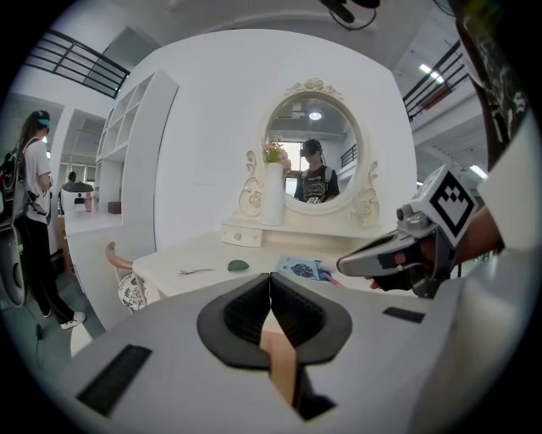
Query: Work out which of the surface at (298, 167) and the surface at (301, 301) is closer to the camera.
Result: the surface at (301, 301)
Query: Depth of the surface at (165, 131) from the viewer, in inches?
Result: ~27.3 in
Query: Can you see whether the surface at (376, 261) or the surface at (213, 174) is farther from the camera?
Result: the surface at (213, 174)
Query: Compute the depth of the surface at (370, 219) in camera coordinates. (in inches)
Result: ~19.7 in
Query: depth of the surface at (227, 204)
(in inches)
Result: ~24.6 in
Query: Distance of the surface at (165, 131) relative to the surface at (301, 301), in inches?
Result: ~47.7 in
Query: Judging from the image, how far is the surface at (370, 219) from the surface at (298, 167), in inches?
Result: ~16.5 in
